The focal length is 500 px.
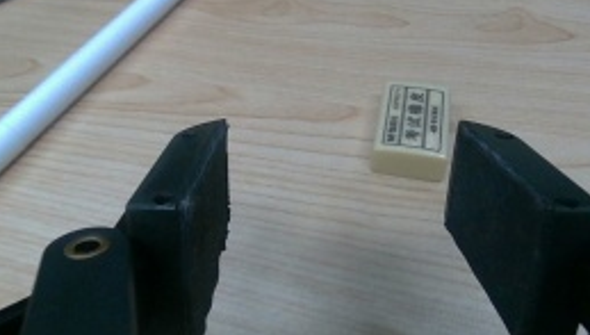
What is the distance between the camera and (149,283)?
73 mm

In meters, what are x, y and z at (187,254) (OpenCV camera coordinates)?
(-0.016, 0.012, 0.072)

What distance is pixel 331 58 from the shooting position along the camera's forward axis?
19.8cm

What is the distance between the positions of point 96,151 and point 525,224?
141 mm

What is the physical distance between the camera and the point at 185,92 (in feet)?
0.617

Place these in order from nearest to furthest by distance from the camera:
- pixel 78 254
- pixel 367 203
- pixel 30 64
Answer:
pixel 78 254, pixel 367 203, pixel 30 64

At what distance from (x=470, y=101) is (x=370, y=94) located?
0.036 meters

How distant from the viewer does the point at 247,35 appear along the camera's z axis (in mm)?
210

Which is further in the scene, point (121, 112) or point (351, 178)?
point (121, 112)

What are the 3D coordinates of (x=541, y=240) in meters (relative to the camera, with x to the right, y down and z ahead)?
(0.036, 0.010, 0.072)

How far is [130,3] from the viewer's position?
23.0 centimetres

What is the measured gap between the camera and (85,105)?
185 millimetres

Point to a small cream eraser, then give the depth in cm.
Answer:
(413, 133), 15.4 cm

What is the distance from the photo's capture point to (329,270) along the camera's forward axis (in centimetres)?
14.0

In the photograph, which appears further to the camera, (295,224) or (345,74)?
(345,74)

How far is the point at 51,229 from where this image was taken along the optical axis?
0.152 meters

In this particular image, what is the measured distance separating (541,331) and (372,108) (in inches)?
4.43

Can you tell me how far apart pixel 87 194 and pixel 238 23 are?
0.328 feet
